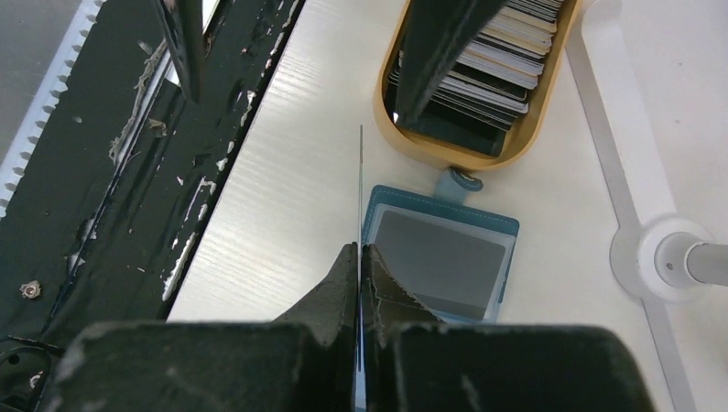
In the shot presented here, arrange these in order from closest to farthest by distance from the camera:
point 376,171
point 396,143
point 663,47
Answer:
1. point 396,143
2. point 376,171
3. point 663,47

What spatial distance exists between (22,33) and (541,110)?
12.98 inches

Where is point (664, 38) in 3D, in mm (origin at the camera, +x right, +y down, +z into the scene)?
(223, -124, 291)

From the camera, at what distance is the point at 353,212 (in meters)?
0.27

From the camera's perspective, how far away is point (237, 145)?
0.26 metres

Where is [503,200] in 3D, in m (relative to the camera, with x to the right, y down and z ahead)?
(0.097, -0.004, 0.275)

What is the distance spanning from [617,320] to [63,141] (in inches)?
15.42

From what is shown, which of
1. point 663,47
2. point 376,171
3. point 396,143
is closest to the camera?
point 396,143

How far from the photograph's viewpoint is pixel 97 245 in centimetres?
25.1

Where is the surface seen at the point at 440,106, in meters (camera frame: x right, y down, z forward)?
(0.049, -0.064, 0.255)

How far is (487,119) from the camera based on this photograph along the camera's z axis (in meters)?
0.25

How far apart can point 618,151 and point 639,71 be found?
2.89 inches

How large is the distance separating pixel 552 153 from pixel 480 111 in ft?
0.23

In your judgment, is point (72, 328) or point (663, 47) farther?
point (663, 47)

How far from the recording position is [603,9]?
0.26 metres

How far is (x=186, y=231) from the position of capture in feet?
0.84

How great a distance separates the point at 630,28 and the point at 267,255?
30.8 cm

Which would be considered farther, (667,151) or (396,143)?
(667,151)

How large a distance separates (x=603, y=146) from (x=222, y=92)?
264 mm

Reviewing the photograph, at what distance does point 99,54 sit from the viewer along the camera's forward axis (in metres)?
0.26

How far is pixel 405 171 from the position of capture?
0.27 m

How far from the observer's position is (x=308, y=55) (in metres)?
0.27

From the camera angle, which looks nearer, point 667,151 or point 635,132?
point 635,132
